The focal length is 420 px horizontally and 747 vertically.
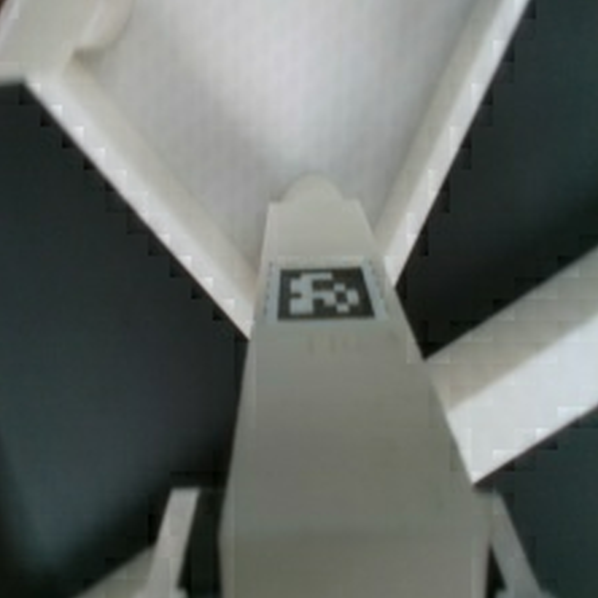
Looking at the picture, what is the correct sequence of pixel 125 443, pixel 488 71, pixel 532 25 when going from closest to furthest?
pixel 488 71 < pixel 532 25 < pixel 125 443

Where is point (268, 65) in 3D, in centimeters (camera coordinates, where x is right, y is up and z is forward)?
(-1.2, 5.2, 16.8)

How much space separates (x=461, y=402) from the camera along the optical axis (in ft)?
0.531

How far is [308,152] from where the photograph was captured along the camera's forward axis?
0.570 feet

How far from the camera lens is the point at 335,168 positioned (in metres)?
0.175

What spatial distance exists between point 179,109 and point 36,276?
7.5 centimetres

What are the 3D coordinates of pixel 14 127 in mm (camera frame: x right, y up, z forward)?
(-114, 39, 172)

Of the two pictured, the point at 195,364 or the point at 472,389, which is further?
the point at 195,364

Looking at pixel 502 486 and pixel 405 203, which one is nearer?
pixel 405 203

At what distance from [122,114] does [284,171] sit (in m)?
0.065

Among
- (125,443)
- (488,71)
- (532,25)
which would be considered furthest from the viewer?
(125,443)

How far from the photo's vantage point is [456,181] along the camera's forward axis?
0.584 feet

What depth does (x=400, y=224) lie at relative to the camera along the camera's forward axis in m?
0.169

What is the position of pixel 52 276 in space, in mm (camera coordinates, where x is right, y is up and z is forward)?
(-105, 5, 183)

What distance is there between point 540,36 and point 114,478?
21.2cm

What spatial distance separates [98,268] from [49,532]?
80 millimetres

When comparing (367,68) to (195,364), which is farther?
(195,364)

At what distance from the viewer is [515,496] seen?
20.3cm

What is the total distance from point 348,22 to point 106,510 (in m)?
0.164

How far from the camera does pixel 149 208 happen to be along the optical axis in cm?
15.7

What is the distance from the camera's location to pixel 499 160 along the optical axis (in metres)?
0.177

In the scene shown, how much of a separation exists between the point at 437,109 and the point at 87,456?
175 millimetres

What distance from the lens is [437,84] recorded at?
169 millimetres
